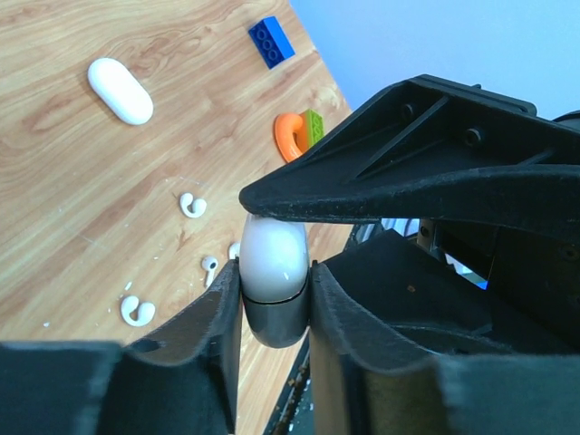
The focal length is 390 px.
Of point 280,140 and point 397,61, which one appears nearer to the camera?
point 280,140

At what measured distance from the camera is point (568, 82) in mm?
676

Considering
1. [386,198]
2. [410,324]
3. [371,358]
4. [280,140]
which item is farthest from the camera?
[280,140]

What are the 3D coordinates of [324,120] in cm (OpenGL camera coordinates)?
(6.1, 17.0, -68.9)

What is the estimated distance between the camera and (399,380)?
0.146ft

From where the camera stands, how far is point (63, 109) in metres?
0.333

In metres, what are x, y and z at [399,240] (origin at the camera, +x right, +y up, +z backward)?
(0.052, -0.011, -0.189)

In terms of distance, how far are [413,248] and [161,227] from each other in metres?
0.267

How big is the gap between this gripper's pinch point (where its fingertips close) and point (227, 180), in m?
0.329

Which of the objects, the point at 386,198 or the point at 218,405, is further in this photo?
the point at 386,198

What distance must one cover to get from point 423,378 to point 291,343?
9.4 centimetres

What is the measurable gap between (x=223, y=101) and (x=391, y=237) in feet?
1.206

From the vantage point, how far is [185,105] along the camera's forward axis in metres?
0.444

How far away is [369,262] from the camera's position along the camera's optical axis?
17.9cm

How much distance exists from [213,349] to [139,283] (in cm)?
30.1

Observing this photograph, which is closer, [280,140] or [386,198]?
[386,198]

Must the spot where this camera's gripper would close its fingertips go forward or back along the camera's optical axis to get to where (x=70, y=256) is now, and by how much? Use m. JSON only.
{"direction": "forward", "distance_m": 0.157}

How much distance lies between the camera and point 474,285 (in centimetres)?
16.2

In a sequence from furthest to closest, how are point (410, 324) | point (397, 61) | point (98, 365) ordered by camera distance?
point (397, 61) > point (410, 324) > point (98, 365)

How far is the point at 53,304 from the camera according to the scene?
0.944 feet

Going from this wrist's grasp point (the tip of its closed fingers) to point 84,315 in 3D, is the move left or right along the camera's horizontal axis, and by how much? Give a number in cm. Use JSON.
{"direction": "left", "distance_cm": 15.7}

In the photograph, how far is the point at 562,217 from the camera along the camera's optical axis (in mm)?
101

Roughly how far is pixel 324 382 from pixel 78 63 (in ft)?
1.246

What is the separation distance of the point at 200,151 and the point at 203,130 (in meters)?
0.029

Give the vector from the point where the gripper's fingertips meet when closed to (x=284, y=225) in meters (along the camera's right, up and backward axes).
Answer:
(0.003, 0.016, 0.022)

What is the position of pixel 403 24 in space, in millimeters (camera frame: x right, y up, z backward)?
(205, 348, -712)

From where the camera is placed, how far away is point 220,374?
0.068 metres
